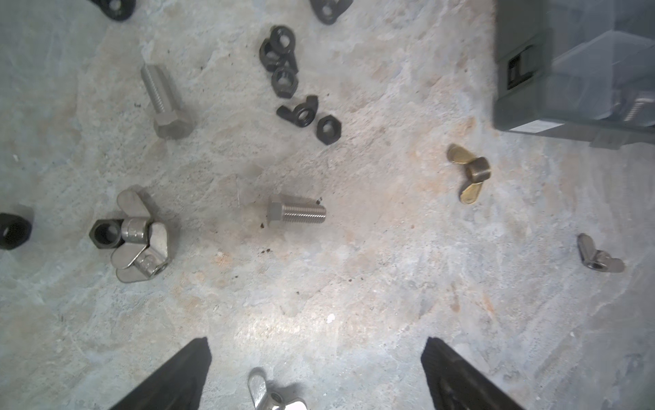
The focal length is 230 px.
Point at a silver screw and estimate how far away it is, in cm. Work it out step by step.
Pixel: (174, 123)
Opposite edges: (157, 66), (177, 138)
Span in the image = √((177 - 157)² + (138 - 66)²) = 75 px
Actual span ≈ 5.4 cm
Depth = focal length · actual span / span in the image = 230 · 5.4 / 75 = 16.6 cm
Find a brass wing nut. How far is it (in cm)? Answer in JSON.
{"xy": [476, 165], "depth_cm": 22.8}
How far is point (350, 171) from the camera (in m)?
0.218
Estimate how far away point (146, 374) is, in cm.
18.3
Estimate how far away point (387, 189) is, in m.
0.227
